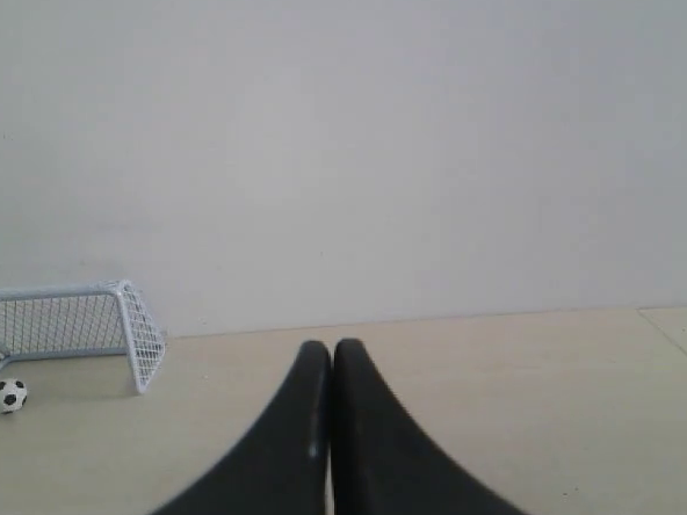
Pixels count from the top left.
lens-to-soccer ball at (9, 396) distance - 608 mm
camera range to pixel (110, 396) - 619 mm
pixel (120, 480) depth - 500 mm
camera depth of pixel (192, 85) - 597 mm
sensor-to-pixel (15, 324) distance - 678 mm
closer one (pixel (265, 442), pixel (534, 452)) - pixel (265, 442)
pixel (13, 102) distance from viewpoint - 603 mm
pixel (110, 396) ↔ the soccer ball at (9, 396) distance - 102 mm
